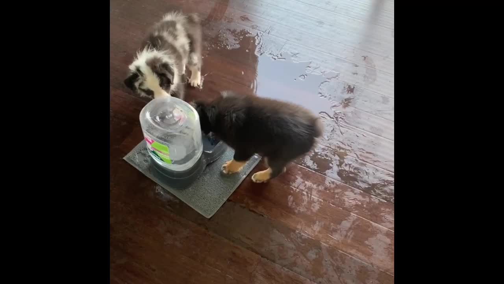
Input: Let's figure out how wide the clear plastic water bottle is. Measure in meters.
Output: ~0.17 m
Input: Depth of the gray rubber mat from the viewer? Measure in meters.
Output: ~1.45 m
Input: What's the as-the-crow-flies distance from the clear plastic water bottle seen at (172, 133) to the dark brown puppy seen at (260, 129)? Measure in meters.
Output: ~0.26 m
